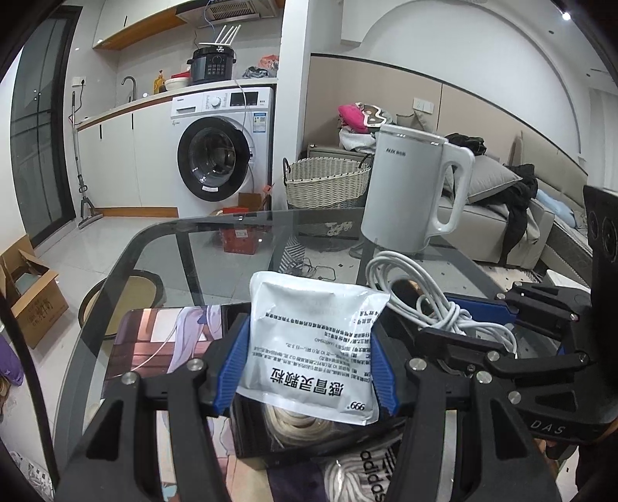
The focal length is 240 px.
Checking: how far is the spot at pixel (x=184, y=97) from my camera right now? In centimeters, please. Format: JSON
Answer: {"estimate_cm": 99}
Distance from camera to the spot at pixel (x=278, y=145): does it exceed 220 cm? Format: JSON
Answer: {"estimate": false}
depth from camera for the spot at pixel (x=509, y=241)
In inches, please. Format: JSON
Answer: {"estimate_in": 42}
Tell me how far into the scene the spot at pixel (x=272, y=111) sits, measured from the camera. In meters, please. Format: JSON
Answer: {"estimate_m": 1.09}
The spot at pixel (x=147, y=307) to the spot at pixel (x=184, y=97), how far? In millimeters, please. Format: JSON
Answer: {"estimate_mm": 1304}
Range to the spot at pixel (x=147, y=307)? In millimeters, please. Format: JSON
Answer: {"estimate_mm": 270}
